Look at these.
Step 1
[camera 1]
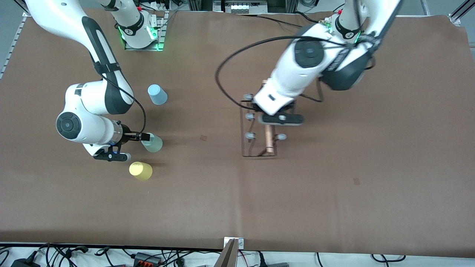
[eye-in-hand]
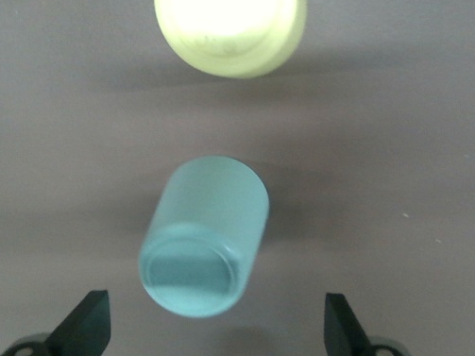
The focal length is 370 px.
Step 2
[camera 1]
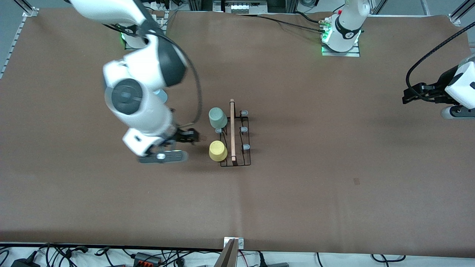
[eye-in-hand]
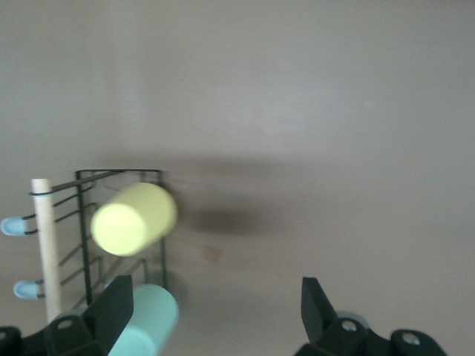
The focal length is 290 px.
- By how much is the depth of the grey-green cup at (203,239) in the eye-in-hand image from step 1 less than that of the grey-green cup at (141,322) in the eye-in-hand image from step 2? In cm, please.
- 16 centimetres.
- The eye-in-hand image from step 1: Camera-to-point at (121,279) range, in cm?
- Roughly 30 centimetres.
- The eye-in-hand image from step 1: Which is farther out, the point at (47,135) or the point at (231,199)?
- The point at (47,135).
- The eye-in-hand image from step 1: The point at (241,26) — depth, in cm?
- Roughly 14 centimetres.
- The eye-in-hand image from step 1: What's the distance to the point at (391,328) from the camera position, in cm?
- Roughly 29 centimetres.
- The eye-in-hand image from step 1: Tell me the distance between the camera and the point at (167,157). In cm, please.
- Roughly 25 centimetres.
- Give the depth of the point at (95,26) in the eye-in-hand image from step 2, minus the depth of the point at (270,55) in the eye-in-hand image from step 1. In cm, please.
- 27 centimetres.
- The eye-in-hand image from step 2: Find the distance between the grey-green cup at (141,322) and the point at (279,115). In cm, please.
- Roughly 33 centimetres.
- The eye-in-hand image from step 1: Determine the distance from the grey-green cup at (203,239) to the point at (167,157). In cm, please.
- Roughly 10 centimetres.
